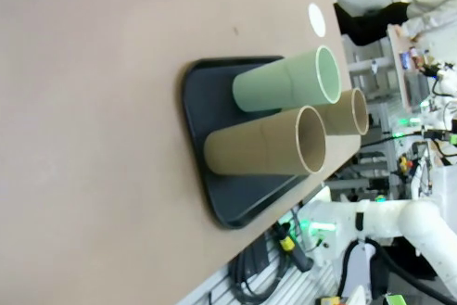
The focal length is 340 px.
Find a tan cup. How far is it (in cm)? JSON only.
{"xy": [282, 143], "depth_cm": 39.5}
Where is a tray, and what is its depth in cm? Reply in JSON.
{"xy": [236, 197], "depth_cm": 53.5}
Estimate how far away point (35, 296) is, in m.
0.260
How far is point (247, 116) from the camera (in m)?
0.571
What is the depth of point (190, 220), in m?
0.452
